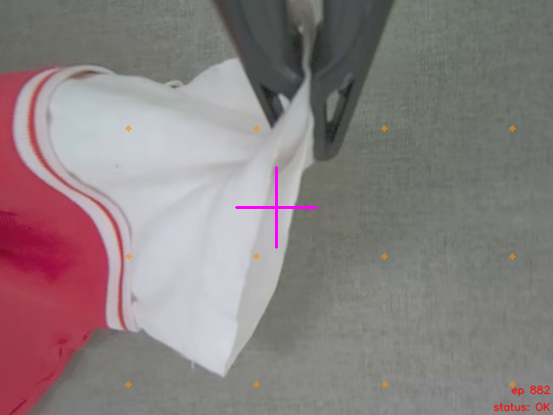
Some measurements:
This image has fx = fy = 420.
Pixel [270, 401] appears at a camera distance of 0.202 m.
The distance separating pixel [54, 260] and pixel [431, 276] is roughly 0.171 m.
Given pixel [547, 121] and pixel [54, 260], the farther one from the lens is pixel [54, 260].
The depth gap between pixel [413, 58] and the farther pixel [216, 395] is 0.041 m.
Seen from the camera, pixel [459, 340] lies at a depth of 0.177 m.
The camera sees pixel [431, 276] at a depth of 0.174 m.
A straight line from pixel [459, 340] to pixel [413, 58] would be 0.123 m long.
